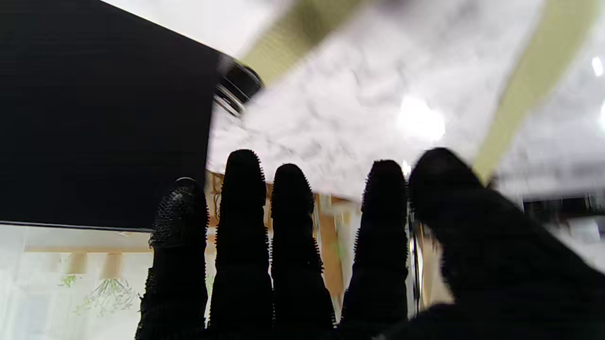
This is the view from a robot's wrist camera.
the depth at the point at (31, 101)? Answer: 138 millimeters
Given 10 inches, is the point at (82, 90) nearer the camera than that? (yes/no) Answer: yes
